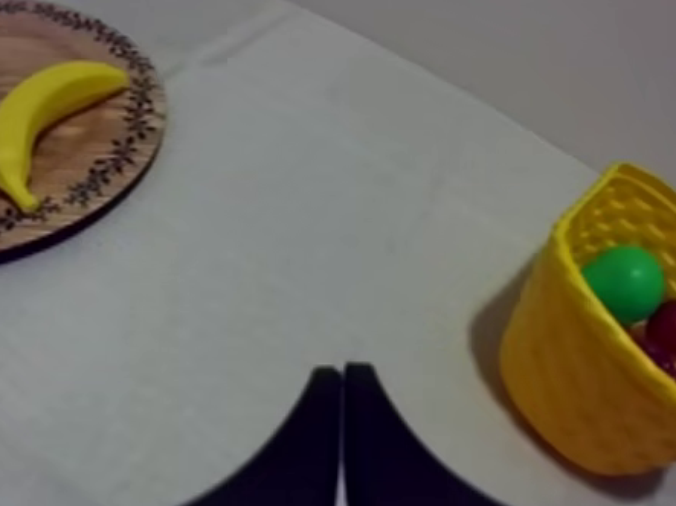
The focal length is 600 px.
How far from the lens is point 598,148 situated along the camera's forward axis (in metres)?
0.611

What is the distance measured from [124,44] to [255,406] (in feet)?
1.054

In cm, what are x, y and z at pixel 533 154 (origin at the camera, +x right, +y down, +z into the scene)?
(20.0, -10.1, 58.1)

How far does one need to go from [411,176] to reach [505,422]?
218mm

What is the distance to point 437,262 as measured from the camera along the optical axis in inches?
16.36

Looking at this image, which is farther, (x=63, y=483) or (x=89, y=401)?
(x=89, y=401)

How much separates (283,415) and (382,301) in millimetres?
110

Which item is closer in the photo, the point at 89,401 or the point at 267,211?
the point at 89,401

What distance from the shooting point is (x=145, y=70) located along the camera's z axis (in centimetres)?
43.0

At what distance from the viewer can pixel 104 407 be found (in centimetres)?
26.2

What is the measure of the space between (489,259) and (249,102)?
22.6 cm

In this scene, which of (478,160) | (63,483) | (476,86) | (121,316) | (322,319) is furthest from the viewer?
(476,86)

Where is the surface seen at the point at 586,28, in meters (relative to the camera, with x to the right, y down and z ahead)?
(0.256, -0.235, 0.546)

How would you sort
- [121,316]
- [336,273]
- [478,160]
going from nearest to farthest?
[121,316]
[336,273]
[478,160]

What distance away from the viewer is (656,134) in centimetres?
57.9

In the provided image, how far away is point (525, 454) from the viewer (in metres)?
0.331

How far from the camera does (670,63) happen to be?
1.746ft

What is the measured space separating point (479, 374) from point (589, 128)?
373mm

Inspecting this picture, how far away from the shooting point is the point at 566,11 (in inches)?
21.43

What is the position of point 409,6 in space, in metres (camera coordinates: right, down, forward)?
(0.075, -0.265, 0.596)

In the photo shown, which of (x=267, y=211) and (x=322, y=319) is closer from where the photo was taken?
(x=322, y=319)

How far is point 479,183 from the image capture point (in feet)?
1.659

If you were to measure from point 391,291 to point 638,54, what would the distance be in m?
0.397
